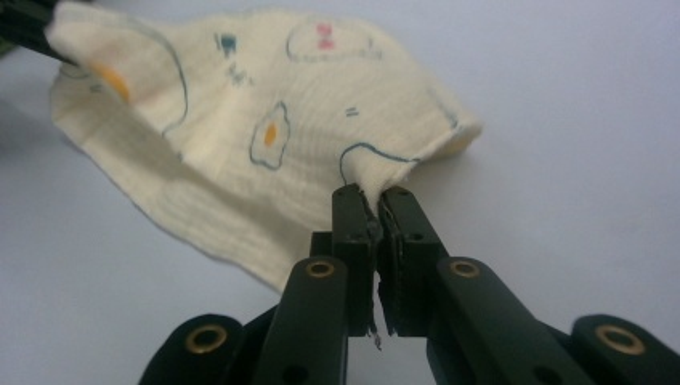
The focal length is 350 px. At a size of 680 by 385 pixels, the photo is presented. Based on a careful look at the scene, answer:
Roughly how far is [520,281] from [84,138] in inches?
10.09

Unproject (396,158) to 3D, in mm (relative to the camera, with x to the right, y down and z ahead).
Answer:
(24, -14, 147)

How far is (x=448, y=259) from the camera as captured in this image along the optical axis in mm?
77

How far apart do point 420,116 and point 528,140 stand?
6.4 cm

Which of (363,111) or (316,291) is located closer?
(316,291)

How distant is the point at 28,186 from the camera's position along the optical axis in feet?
0.695

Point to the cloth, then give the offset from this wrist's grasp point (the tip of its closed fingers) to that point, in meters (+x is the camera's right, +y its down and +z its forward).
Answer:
[265,145], offset (-0.046, -0.030, 0.064)

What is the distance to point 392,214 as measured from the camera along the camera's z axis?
9.3cm

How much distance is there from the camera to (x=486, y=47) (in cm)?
22.1

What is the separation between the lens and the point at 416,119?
0.166m

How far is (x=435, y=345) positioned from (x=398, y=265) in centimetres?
1.8

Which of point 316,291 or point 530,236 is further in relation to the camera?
point 530,236

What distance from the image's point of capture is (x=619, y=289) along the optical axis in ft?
0.470

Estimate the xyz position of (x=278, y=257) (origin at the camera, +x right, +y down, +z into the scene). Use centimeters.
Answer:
(-2.9, 3.1, 16.6)

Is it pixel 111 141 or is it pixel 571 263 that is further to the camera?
pixel 111 141

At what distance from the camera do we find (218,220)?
178 mm

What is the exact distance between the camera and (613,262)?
14.8 centimetres

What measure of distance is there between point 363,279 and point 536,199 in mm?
127
